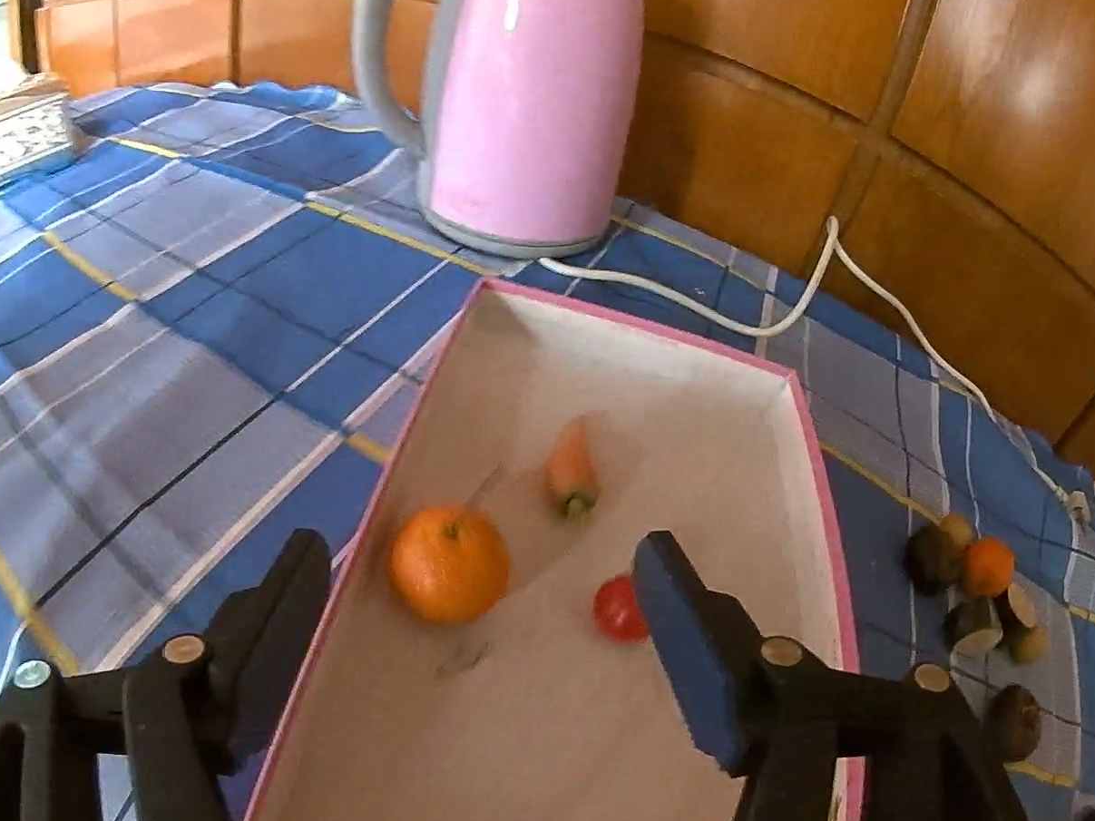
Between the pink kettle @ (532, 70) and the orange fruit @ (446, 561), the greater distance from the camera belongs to the pink kettle.
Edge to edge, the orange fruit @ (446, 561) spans 37 mm.
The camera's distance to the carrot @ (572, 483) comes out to 208 mm.
